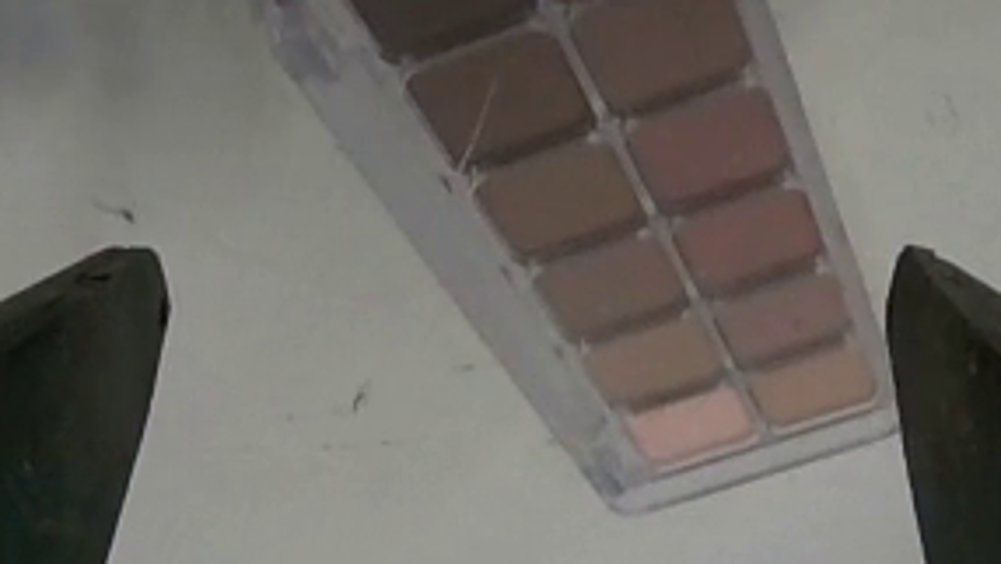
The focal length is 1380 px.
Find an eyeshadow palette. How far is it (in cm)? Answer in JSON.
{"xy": [519, 15], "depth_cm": 16.1}
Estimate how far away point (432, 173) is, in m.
0.18
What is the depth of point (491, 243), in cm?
18.9
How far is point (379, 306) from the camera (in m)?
0.20
